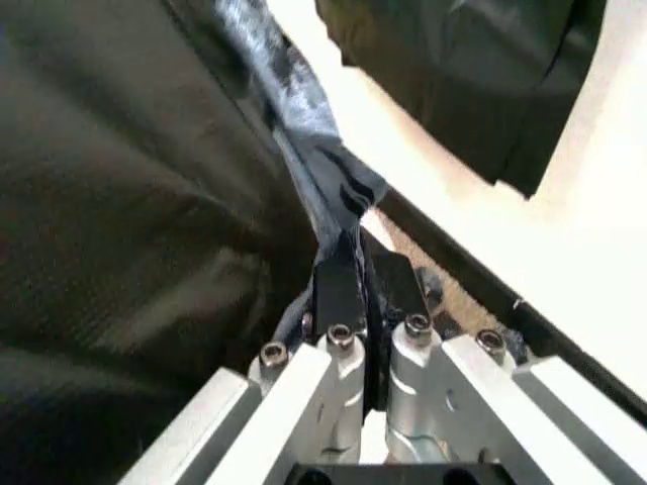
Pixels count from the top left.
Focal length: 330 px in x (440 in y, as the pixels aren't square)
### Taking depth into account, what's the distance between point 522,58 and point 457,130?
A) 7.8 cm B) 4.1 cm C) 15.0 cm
A

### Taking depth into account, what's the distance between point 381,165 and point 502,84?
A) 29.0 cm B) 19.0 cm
A

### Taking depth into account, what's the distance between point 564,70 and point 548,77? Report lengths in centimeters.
1.0 cm.

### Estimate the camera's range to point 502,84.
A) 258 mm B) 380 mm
A

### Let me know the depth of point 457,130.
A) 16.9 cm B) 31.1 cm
B

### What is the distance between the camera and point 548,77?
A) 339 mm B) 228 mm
B

